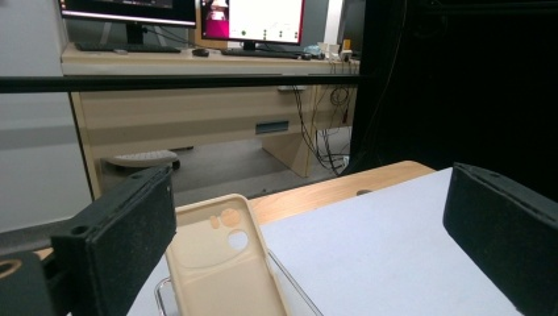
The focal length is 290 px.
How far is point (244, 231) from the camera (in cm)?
26.0
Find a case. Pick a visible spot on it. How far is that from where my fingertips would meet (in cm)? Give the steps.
Where the fingertips would meet: at (304, 176), depth: about 11.4 cm
Case: at (225, 285), depth: about 23.3 cm
Ahead = object depth - fingertip depth = 23.3 - 11.4 = 11.9 cm
Right of the fingertips: about -5.4 cm
Down from the fingertips: about 9.7 cm
Total distance = sqrt(ahead^2 + right^2 + down^2) = sqrt(11.9^2 + (-5.4)^2 + 9.7^2) = 16.3 cm
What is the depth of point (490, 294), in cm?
32.6
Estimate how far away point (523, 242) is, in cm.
6.6
